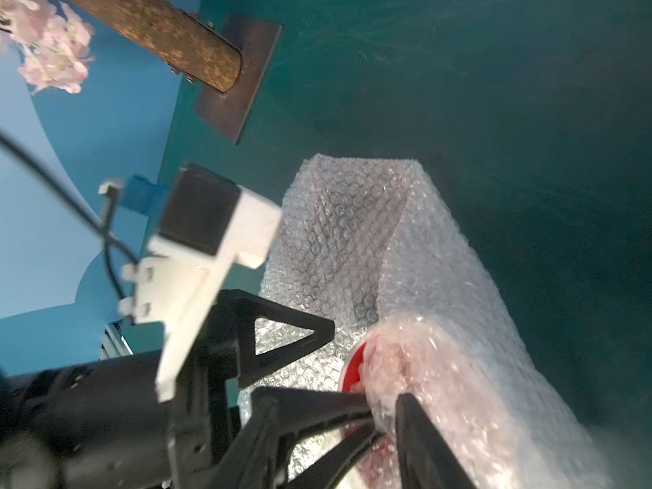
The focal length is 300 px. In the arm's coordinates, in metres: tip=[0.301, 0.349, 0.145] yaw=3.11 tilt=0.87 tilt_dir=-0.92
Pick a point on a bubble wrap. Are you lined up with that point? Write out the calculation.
Bubble wrap: at (372, 258)
Where the gripper would land, going straight down: (387, 399)
Offset right in the image ≈ -0.055 m
Offset up in the image ≈ 0.076 m
Image right, in the arm's axes = (cos(yaw), sin(yaw)) = (cos(3.11), sin(3.11)) = (-1.000, 0.032)
Image up, in the arm's axes = (-sin(yaw), cos(yaw)) = (-0.032, -1.000)
Move = offset right · image right + offset up · image up = -0.055 · (-1.000, 0.032) + 0.076 · (-0.032, -1.000) = (0.053, -0.078) m
Goal = tip + move = (0.301, 0.349) + (0.053, -0.078) = (0.354, 0.271) m
Length of the move = √(0.053² + (-0.078)²) = 0.094 m
Lined up (within 0.02 m)? 0.094 ≥ 0.02, so no
